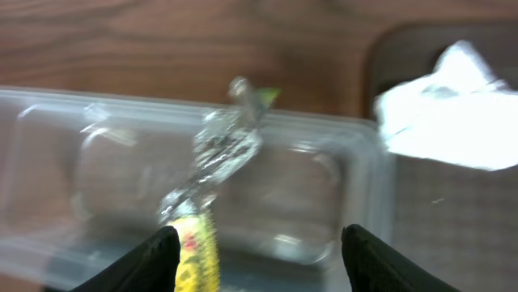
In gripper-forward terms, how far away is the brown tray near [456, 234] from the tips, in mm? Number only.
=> 96
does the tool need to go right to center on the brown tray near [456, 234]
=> Yes.
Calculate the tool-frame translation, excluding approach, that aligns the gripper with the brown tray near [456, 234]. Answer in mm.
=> 167 to the right, then 93 down
